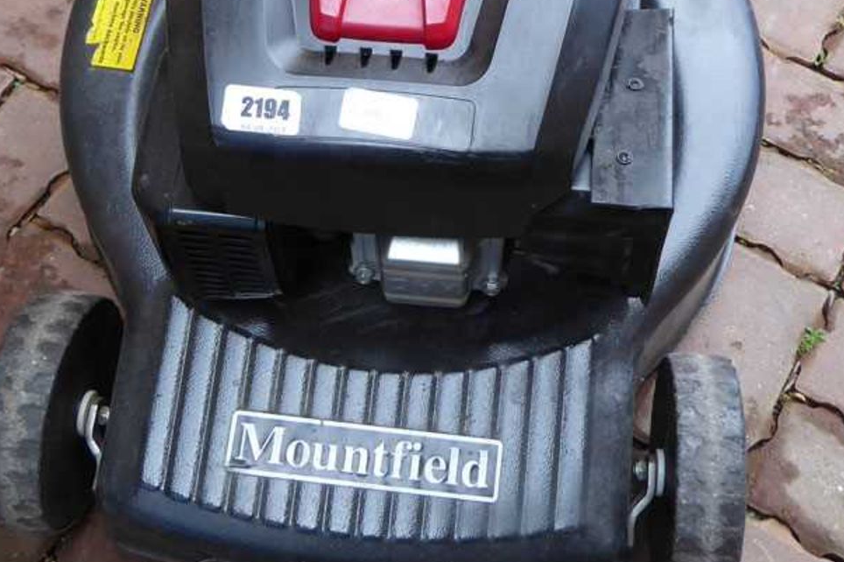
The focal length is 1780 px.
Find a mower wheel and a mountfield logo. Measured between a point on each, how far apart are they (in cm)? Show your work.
Mower wheel: at (44, 411), depth: about 113.3 cm
Mountfield logo: at (364, 455), depth: about 110.8 cm
Offset across the image: about 20.8 cm
Depth offset = 113.3 - 110.8 = 2.5 cm
Total distance = sqrt(offset across the image^2 + depth offset^2) = sqrt(20.8^2 + 2.5^2) = 20.9 cm
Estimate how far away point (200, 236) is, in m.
1.058
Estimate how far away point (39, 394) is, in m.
1.134
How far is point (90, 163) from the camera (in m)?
1.227
